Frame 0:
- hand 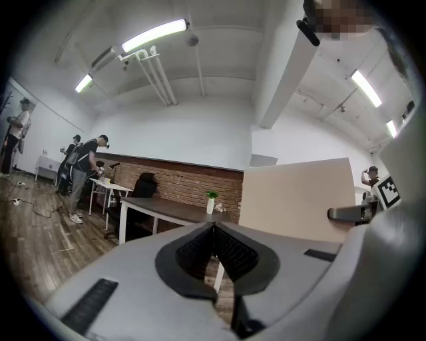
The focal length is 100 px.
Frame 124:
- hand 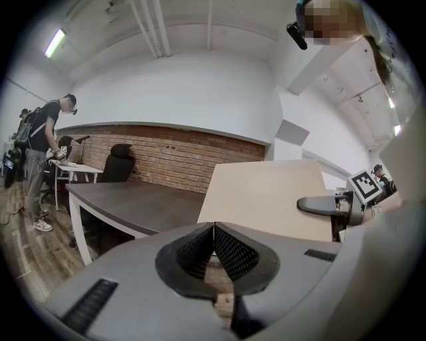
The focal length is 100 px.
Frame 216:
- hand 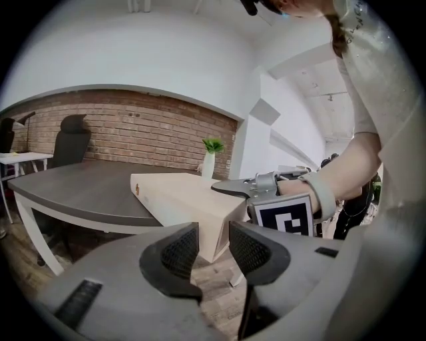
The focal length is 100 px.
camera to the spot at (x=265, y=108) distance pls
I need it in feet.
3.2
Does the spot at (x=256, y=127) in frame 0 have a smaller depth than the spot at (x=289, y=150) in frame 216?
yes
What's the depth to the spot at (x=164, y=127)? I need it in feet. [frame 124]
3.6
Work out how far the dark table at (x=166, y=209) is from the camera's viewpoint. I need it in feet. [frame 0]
3.1
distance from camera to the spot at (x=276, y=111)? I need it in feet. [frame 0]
3.7
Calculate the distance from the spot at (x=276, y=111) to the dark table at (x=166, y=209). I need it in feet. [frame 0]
6.0
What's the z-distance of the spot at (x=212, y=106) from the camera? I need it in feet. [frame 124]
3.4
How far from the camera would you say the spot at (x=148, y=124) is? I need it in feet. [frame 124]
3.3
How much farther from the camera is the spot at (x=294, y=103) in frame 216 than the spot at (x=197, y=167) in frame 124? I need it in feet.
1.3
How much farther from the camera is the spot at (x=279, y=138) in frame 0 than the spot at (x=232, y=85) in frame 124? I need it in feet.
1.7
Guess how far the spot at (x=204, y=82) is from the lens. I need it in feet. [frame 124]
3.4
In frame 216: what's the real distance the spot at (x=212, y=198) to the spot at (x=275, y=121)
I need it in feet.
5.4
